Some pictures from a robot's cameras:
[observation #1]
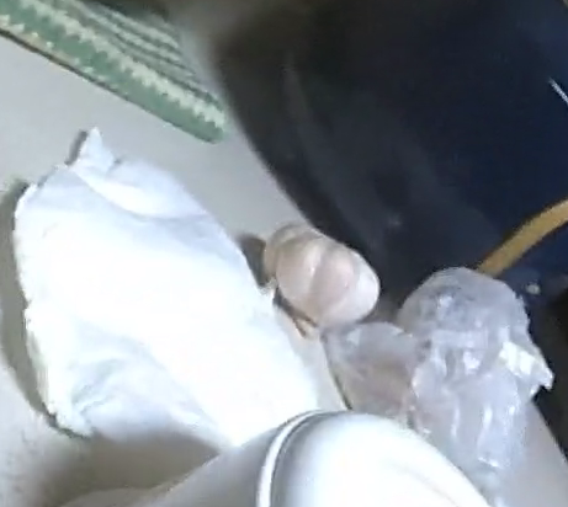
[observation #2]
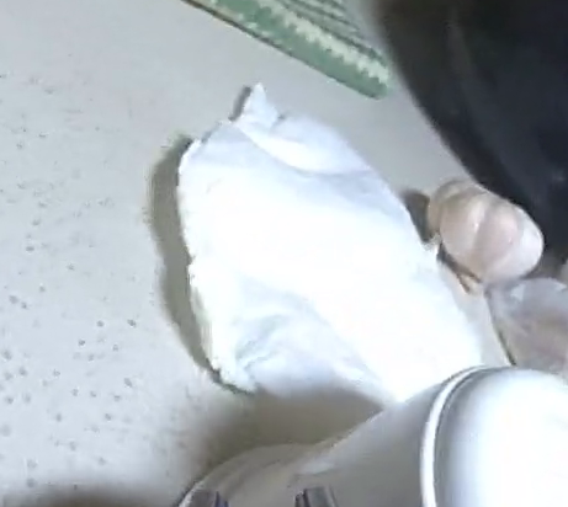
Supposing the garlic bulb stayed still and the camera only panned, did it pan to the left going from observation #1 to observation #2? Yes.
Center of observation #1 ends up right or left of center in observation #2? Right.
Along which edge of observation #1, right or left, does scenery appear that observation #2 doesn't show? Right.
